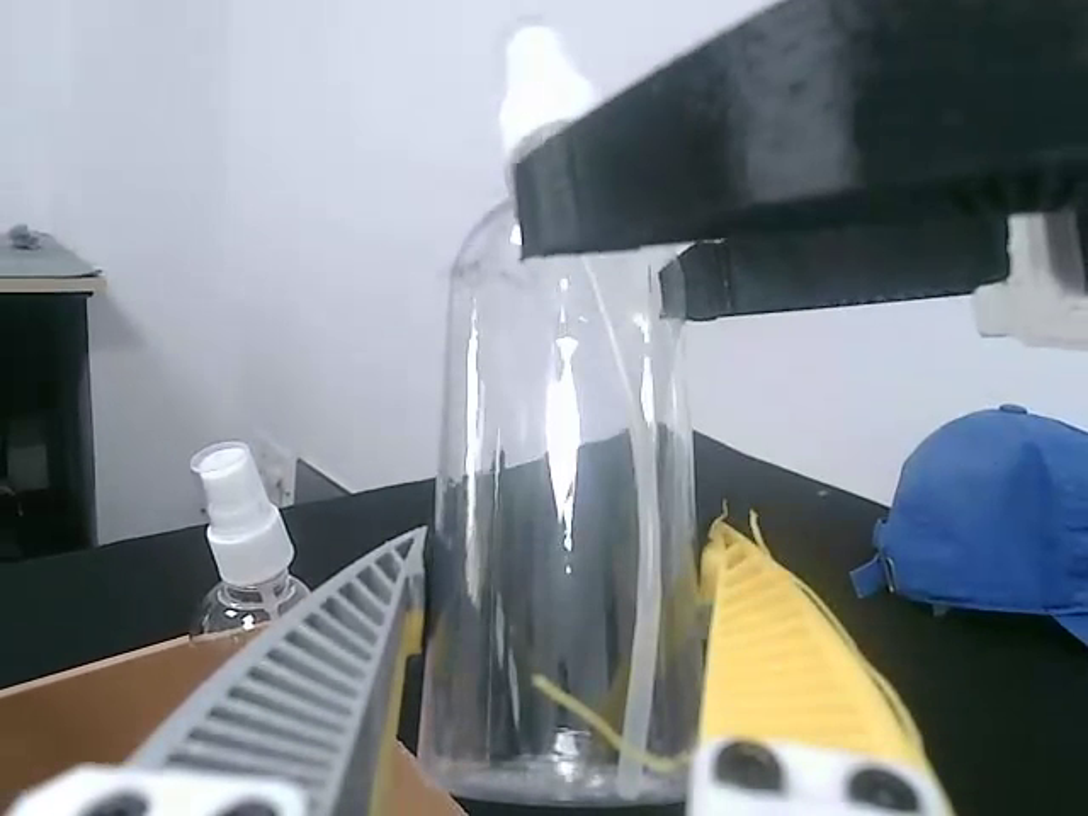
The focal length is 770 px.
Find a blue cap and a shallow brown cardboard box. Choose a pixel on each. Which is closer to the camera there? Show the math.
Blue cap: at (983, 531), depth ≈ 47.3 cm
Shallow brown cardboard box: at (92, 713), depth ≈ 27.0 cm
Depths: 27.0 < 47.3
Closer: shallow brown cardboard box
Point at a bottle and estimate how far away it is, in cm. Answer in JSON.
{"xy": [255, 590], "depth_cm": 21.8}
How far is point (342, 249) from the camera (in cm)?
126.3
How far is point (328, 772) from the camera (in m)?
0.08
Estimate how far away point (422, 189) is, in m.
1.08
